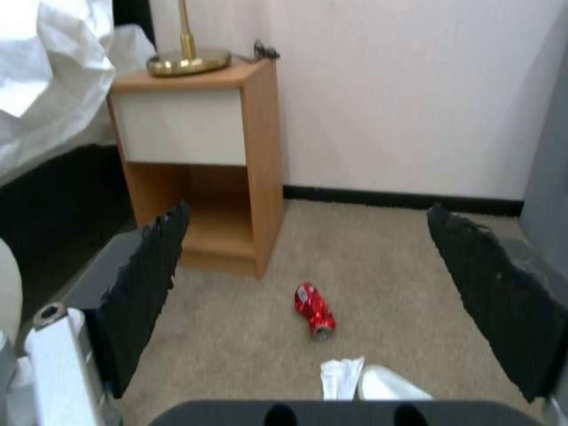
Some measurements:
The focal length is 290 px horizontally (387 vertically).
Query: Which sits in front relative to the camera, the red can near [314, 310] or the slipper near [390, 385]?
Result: slipper
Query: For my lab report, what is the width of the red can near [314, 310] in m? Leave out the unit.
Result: 0.07
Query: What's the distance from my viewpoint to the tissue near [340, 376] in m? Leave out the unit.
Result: 0.62
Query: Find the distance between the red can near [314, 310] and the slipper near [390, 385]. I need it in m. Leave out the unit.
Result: 0.21
